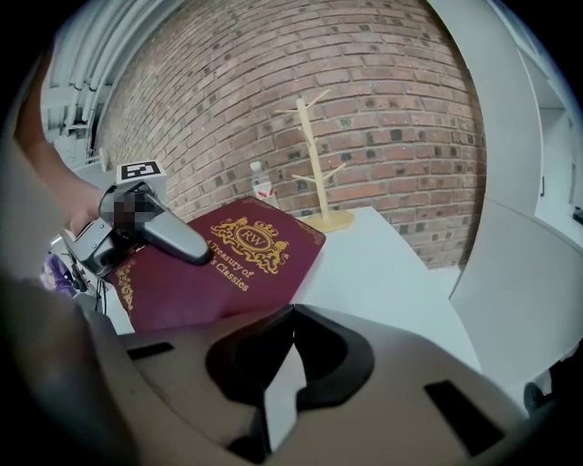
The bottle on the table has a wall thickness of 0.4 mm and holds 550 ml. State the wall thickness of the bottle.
0.4 mm

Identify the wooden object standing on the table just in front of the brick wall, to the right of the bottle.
It is a small wooden stand with branch-like pegs on a round base.

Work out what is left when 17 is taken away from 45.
28

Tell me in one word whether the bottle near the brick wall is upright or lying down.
Upright

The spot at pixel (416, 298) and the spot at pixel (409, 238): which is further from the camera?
The spot at pixel (409, 238).

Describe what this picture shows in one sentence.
A wide-angle gripper camera view shows a maroon book with gold lettering on a white table, with a handheld device at its left side and a brick wall behind.

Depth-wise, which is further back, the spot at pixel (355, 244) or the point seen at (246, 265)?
The spot at pixel (355, 244).

